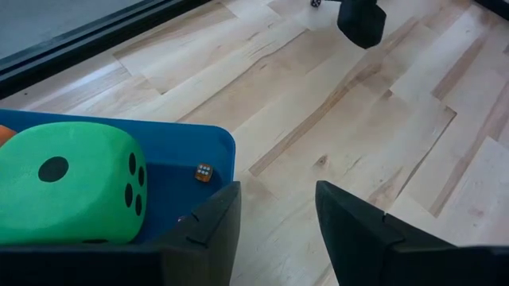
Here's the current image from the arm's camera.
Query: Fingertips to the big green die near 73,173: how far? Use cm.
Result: 13.8 centimetres
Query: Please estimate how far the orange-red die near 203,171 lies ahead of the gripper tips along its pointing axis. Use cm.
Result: 12.8 centimetres
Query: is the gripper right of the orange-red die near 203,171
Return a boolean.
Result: true
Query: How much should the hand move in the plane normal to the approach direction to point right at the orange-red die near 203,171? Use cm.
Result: 6.1 centimetres to the left; 5.3 centimetres down
